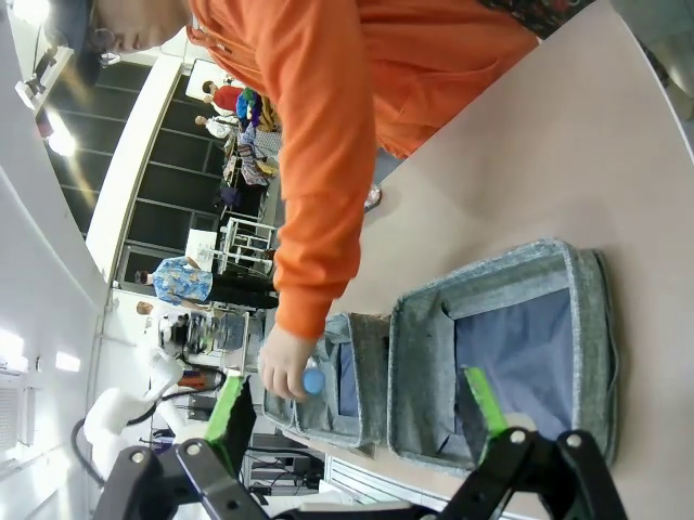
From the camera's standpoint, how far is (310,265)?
1.510 feet

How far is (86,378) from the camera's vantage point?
4313 millimetres

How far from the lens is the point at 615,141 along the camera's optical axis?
0.331 m

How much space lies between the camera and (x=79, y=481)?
3.577 metres

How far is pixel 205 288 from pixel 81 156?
333.6 cm

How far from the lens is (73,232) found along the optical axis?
355.2 centimetres

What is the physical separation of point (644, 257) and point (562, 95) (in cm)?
23.3

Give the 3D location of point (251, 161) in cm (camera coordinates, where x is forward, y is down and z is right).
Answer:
(282.0, -78.9, -73.2)

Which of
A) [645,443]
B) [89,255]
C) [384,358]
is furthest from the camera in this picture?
[89,255]

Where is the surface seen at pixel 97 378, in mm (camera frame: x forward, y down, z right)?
(4851, 1688, -3763)

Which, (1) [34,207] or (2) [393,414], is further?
(1) [34,207]

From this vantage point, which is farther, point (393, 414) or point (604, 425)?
point (393, 414)

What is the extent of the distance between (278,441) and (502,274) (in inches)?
107.37

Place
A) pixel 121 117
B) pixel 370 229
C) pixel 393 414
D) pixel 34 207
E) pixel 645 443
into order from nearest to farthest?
pixel 645 443, pixel 393 414, pixel 370 229, pixel 34 207, pixel 121 117

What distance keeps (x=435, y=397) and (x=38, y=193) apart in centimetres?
341.8

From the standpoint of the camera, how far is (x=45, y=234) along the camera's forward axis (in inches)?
109.30

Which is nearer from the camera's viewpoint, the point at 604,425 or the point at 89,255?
the point at 604,425

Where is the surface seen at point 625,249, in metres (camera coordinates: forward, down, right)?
(0.313, -0.016, 0.269)

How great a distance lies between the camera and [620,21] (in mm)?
312

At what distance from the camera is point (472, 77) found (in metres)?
0.554

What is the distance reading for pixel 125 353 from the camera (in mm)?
5186

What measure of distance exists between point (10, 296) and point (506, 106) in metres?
3.302

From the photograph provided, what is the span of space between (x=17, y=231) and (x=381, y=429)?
10.224 feet
